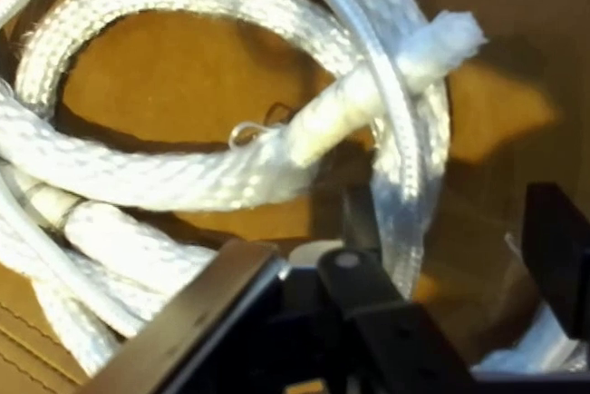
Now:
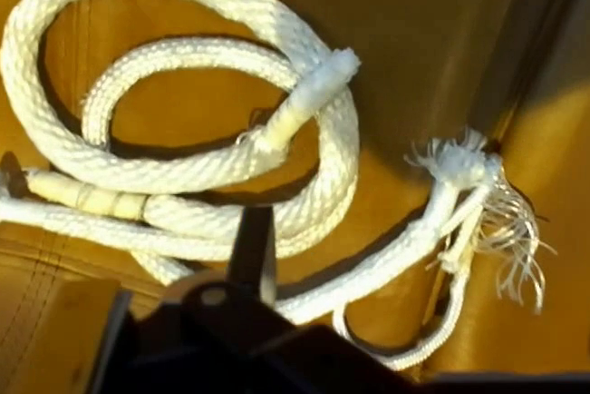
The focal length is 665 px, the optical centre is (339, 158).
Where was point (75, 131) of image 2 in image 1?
[5, 74]
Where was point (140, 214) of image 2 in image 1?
[61, 225]
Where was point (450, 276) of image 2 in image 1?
out of view
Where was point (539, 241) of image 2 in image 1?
out of view
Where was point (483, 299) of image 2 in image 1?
out of view
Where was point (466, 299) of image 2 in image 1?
out of view
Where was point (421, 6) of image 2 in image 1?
out of view
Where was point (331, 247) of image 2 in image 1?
hidden
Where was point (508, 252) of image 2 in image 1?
out of view
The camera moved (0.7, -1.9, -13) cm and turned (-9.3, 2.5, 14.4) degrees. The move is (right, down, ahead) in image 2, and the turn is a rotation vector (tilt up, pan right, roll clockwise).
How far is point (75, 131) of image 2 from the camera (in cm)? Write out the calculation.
Match in image 1: (5, 74)
Lens distortion: small
With the camera's turn undone = (5, 74) rotated by (9.3, -2.5, -14.4) degrees = (-65, 54)
Disparity in x = -65 - 75 = -140 px
Pixels from centre = -65 - 339 = -404 px
Depth = (focal length * move right - pixels from centre * move ahead) / disparity = (665 * 0.7 - (-404) * (-13)) / (-140) = (465.5 - 5252) / (-140) = -4786.5 / (-140) = 34.2 cm
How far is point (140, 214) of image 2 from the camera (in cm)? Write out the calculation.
Match in image 1: (61, 225)
Lens distortion: small
With the camera's turn undone = (61, 225) rotated by (9.3, -2.5, -14.4) degrees = (42, 189)
Disparity in x = 42 - 140 = -98 px
Pixels from centre = 42 - 339 = -297 px
Depth = (focal length * move right - pixels from centre * move ahead) / disparity = (665 * 0.7 - (-297) * (-13)) / (-98) = (465.5 - 3861) / (-98) = -3395.5 / (-98) = 34.6 cm
